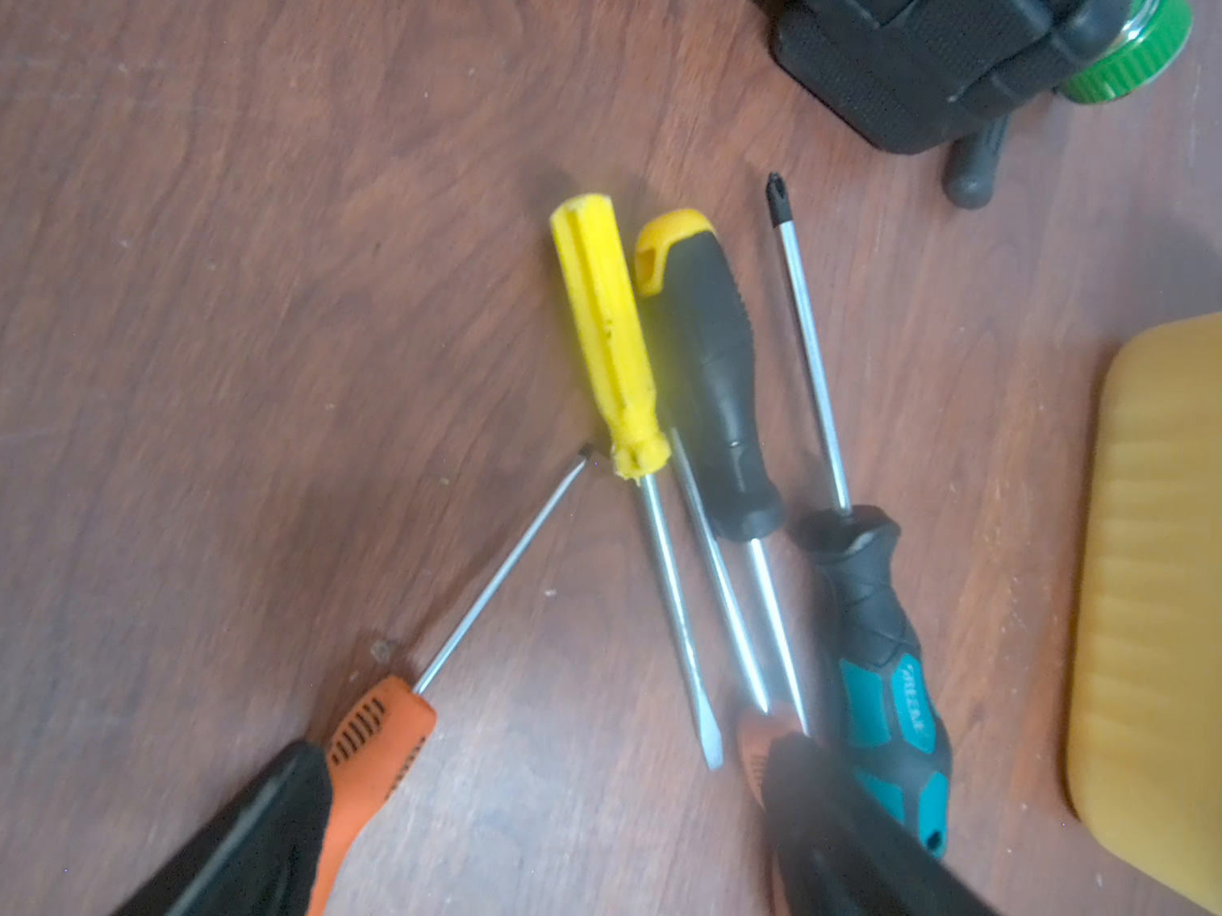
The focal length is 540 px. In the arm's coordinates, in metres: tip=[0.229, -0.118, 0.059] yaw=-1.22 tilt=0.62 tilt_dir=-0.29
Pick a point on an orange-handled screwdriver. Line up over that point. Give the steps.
Orange-handled screwdriver: at (376, 728)
Where the gripper would land: (477, 652)
Error right in the picture ≈ -0.027 m
Error up in the picture ≈ -0.008 m
Picture right, in the arm's axes = (cos(yaw), sin(yaw)) = (cos(-1.22), sin(-1.22)) = (0.344, -0.939)
Picture up, in the arm's axes = (-sin(yaw), cos(yaw)) = (0.939, 0.344)
Move = error right × picture right + error up × picture up = -0.027 × (0.344, -0.939) + (-0.008) × (0.939, 0.344) = (-0.017, 0.023) m
New position = tip + move = (0.229, -0.118) + (-0.017, 0.023) = (0.212, -0.095) m
Length of the move = √((-0.017)² + 0.023²) = 0.029 m
Lined up before the move (within 0.02 m)? 0.029 ≥ 0.02, so no
